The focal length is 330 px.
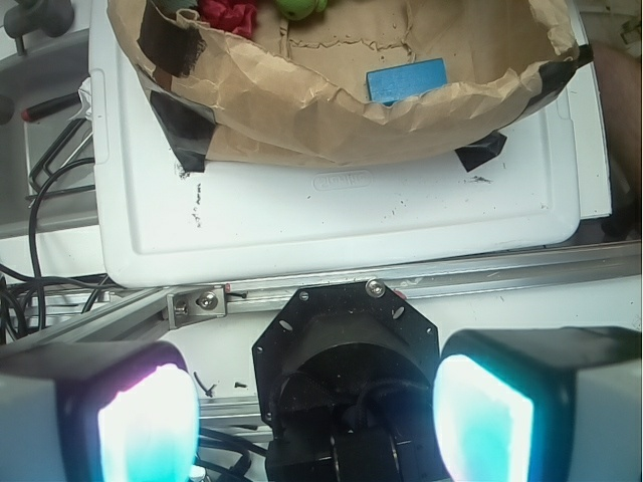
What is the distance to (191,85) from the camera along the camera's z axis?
0.570 feet

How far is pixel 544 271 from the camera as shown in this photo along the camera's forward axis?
11.02 inches

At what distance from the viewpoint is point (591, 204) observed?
0.282 meters

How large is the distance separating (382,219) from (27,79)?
376 millimetres

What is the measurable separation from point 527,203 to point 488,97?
0.573ft

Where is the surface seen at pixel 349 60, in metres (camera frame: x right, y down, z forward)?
(0.039, -0.164, 0.288)

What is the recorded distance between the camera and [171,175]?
283 mm

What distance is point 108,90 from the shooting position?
11.14 inches

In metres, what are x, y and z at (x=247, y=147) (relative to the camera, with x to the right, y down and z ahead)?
(-0.040, -0.068, 0.228)

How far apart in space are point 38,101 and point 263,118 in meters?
0.283

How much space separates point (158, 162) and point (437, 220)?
246 mm

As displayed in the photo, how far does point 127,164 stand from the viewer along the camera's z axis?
282 millimetres

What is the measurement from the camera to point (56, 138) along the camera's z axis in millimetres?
303

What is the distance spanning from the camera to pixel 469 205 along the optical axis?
28.3 centimetres

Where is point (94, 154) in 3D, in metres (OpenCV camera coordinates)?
(-0.185, -0.080, 0.281)

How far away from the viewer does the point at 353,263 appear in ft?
0.917

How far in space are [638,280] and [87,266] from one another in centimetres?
51.7

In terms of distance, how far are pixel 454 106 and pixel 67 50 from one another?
362 mm
